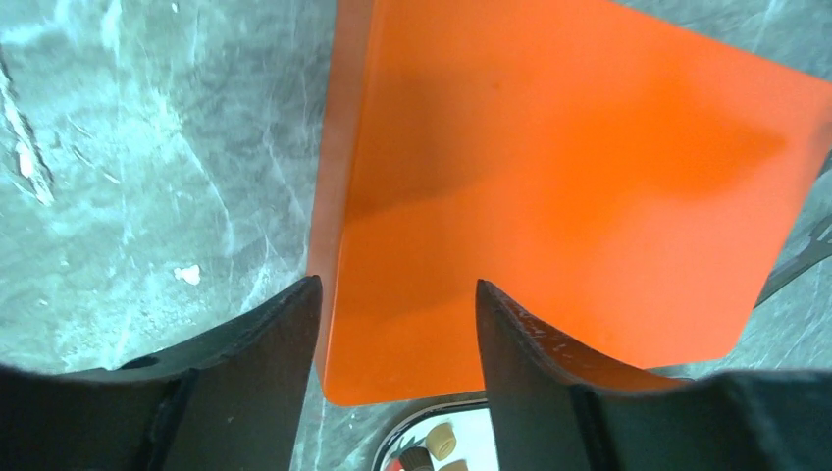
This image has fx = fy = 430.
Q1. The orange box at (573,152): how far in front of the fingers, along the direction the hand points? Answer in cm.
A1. Roughly 7.7 cm

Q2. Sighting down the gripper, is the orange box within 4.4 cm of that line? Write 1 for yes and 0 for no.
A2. 0

